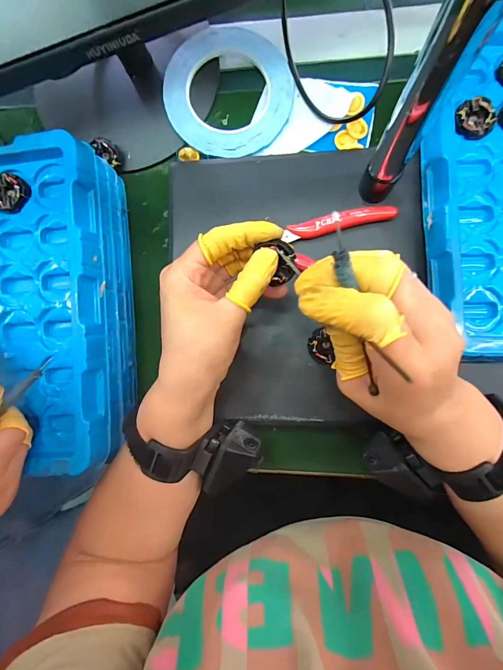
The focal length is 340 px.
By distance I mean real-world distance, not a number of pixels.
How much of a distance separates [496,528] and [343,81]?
15.68 inches

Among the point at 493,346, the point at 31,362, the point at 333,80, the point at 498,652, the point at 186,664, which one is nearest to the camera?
the point at 498,652

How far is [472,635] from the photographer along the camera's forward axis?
19.1cm

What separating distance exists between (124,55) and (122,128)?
0.213 ft

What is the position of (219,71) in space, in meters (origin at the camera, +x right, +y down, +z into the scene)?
(-0.032, -0.263, 0.336)

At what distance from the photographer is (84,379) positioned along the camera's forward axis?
262 millimetres

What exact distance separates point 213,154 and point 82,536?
37.0 centimetres

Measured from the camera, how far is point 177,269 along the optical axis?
8.67 inches

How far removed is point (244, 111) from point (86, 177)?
170 millimetres

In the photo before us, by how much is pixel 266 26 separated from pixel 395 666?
1.661 ft

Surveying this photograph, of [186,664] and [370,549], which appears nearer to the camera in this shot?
[186,664]

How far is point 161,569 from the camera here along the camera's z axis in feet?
1.02

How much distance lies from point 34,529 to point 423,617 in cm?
55.7

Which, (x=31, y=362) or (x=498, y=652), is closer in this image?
(x=498, y=652)

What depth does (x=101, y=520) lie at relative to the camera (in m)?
0.28

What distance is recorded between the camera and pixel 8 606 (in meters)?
0.41

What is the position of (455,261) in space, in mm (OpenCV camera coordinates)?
(155, -56, 256)

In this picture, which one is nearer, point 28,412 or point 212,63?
point 28,412

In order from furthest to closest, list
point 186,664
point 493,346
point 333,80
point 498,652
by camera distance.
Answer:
point 333,80 → point 493,346 → point 186,664 → point 498,652

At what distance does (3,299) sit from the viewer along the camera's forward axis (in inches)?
11.33

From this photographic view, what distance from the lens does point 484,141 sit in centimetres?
27.6

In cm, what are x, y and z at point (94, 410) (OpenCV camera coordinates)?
(-12.5, 6.0, 26.7)

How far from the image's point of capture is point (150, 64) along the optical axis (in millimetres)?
329
